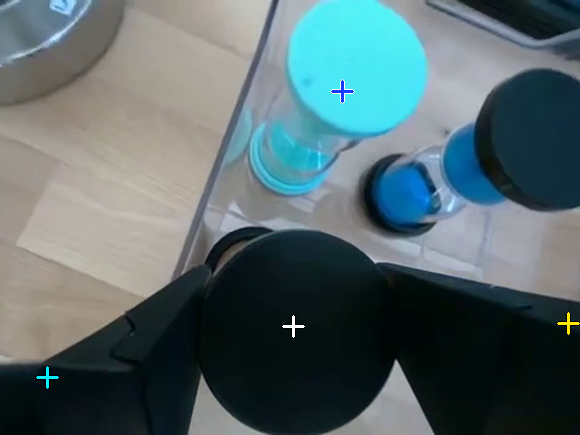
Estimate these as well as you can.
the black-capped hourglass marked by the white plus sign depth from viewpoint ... 9.2 centimetres
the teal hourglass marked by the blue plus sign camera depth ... 11.7 centimetres
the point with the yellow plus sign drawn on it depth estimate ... 5.4 centimetres
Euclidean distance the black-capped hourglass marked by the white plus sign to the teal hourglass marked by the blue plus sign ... 6.9 centimetres
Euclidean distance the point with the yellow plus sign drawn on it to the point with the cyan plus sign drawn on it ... 6.3 centimetres
